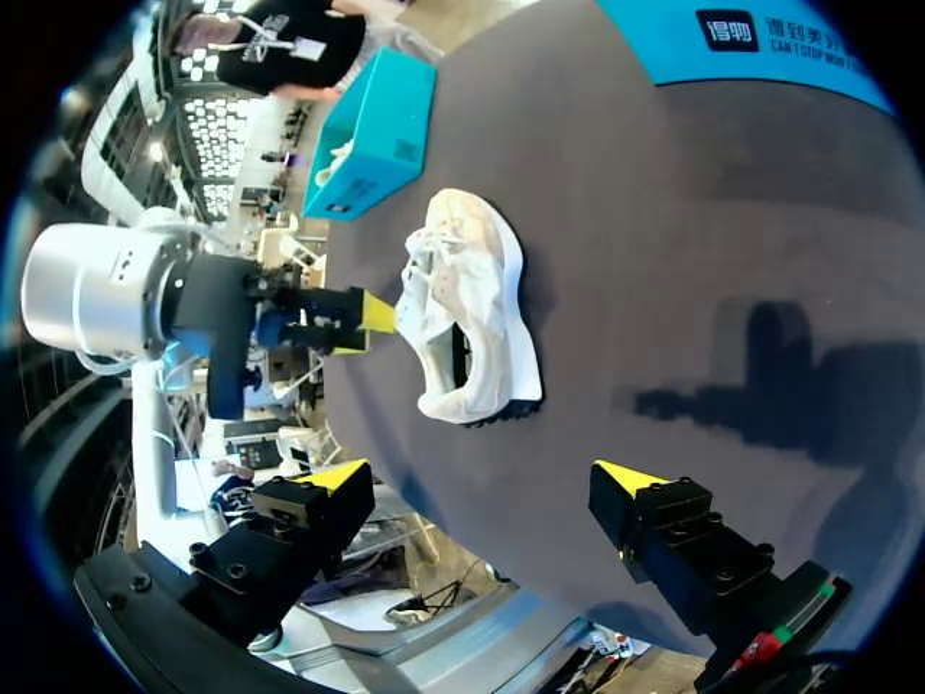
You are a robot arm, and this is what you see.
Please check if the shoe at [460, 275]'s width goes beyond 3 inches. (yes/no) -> yes
